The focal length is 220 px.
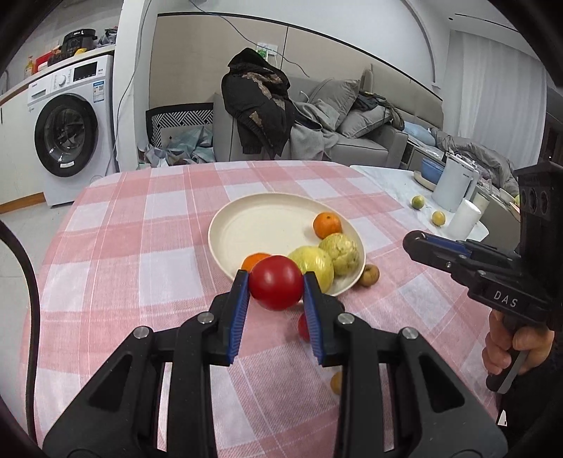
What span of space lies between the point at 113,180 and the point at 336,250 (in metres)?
0.45

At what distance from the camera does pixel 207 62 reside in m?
1.25

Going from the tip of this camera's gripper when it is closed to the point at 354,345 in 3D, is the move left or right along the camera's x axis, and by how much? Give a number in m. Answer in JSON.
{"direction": "right", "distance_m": 0.028}

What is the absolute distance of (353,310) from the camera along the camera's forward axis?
0.21 m

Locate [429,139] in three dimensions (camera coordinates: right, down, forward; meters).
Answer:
(1.655, -0.871, 1.775)

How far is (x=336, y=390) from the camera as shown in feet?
0.45

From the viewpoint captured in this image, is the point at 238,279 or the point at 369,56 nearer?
the point at 238,279

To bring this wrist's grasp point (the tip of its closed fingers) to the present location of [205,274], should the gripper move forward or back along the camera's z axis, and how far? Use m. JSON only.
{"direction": "forward", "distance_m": 0.097}

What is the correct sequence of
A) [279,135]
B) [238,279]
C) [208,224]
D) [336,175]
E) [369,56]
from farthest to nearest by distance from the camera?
[369,56]
[279,135]
[336,175]
[208,224]
[238,279]

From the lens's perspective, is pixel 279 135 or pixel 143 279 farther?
pixel 279 135

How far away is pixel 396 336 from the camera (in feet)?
0.23

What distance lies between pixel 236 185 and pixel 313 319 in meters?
0.34

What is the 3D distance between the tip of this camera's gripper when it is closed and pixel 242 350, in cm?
9.2

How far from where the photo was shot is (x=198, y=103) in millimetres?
1410

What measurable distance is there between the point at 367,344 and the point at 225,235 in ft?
0.76

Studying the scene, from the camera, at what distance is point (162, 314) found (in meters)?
0.18

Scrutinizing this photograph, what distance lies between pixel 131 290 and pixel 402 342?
0.24 meters

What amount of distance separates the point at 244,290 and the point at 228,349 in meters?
0.04

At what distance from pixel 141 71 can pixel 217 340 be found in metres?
1.46

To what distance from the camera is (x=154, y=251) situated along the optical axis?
23.8 centimetres

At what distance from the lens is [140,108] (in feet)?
3.28

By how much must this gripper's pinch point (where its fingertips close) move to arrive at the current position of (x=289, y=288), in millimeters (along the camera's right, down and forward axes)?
(7, 0, -22)

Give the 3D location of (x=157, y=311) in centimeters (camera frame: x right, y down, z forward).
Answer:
(-11.8, 9.0, 17.7)

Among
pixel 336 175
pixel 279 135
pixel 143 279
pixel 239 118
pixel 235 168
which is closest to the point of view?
pixel 143 279

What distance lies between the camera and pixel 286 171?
1.601 feet

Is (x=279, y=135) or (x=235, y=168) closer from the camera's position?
(x=235, y=168)

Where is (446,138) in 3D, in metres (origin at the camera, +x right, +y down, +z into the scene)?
(1.873, -0.899, 1.706)
